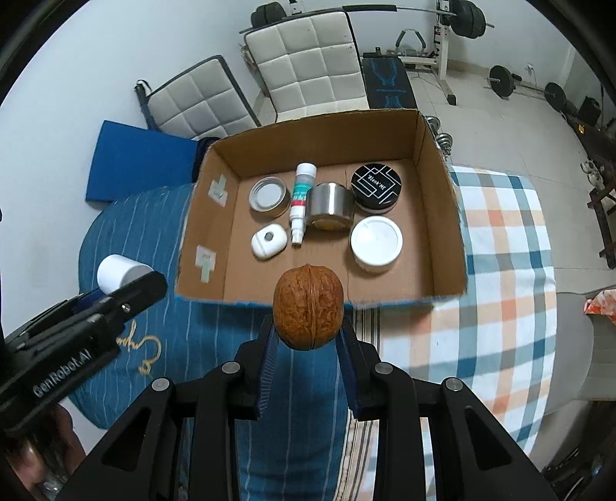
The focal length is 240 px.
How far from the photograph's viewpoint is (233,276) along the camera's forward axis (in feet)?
1.19

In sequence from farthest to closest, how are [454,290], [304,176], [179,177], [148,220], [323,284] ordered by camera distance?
[179,177]
[148,220]
[304,176]
[454,290]
[323,284]

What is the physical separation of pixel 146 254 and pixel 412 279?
1.675 ft

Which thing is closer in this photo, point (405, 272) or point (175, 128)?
point (405, 272)

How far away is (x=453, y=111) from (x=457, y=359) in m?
1.60

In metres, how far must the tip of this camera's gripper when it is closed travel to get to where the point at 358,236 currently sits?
0.18

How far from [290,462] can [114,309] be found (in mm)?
343

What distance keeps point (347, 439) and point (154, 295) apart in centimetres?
30.3

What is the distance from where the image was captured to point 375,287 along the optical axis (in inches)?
11.87

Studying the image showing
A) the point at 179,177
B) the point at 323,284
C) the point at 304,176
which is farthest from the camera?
the point at 179,177

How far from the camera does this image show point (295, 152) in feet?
1.13

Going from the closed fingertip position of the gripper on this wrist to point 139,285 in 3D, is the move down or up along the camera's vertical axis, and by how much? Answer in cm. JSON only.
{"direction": "up", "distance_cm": 2.4}

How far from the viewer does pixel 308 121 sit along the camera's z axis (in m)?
0.28

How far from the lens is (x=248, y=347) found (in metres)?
0.09

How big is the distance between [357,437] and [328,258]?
0.26m

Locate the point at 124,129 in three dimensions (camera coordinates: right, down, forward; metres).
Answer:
(-0.617, -0.450, 0.533)

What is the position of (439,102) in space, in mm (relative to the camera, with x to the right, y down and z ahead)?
(901, -1076, 1145)

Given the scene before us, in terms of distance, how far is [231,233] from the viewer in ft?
1.26

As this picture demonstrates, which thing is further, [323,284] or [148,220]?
[148,220]

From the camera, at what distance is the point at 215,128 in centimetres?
78.9

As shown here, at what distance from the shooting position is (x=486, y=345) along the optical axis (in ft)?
0.79

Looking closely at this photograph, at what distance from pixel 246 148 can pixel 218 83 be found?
55.7cm

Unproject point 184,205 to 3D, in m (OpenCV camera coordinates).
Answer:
(-0.258, -0.118, 0.444)

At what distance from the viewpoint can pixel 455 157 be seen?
3.371ft

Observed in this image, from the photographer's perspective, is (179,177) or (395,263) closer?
(395,263)

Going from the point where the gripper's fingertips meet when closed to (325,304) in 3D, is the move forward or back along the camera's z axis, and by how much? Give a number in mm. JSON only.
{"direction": "back", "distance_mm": 33}

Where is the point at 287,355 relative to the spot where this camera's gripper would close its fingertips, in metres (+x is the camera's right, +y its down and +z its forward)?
(-0.028, 0.093, 0.183)
